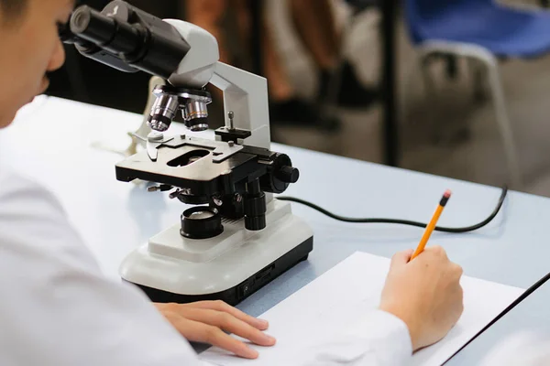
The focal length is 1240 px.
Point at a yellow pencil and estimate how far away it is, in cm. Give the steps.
Pixel: (432, 224)
Opposite edges: (411, 260), (449, 190)
Size in pixels = sqrt((449 - 411)^2 + (260 - 190)^2) = 80 px
True size: about 8.6 cm
Distance = focal length * true size / size in pixels = 1240 * 8.6 / 80 = 133.3 cm
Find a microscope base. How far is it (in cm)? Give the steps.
Pixel: (219, 260)
Opposite edges: (126, 280), (313, 238)
Size in pixels = sqrt((313 - 126)^2 + (280 - 238)^2) = 192 px
True size: about 21.4 cm
Distance = focal length * true size / size in pixels = 1240 * 21.4 / 192 = 138.2 cm
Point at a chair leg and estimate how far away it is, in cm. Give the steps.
Pixel: (504, 124)
Opposite edges: (490, 62), (518, 188)
Size in pixels = sqrt((518 - 490)^2 + (188 - 62)^2) = 129 px
True size: about 28.8 cm
Distance = focal length * true size / size in pixels = 1240 * 28.8 / 129 = 276.8 cm
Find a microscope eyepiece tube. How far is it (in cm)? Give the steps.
Pixel: (106, 32)
Opposite edges: (71, 16), (142, 47)
Size in pixels = sqrt((142 - 71)^2 + (47 - 16)^2) = 77 px
True size: about 7.7 cm
Distance = focal length * true size / size in pixels = 1240 * 7.7 / 77 = 124.0 cm
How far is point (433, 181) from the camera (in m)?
1.65
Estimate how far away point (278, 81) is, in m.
3.27
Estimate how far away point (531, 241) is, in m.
1.48
